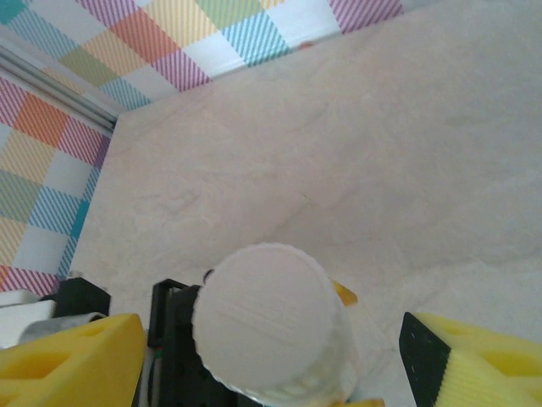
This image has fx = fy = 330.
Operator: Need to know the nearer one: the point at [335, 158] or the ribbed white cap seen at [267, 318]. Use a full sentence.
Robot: Comparing how far the point at [335, 158] and the ribbed white cap seen at [267, 318] are from the camera, the nearer is the ribbed white cap seen at [267, 318].
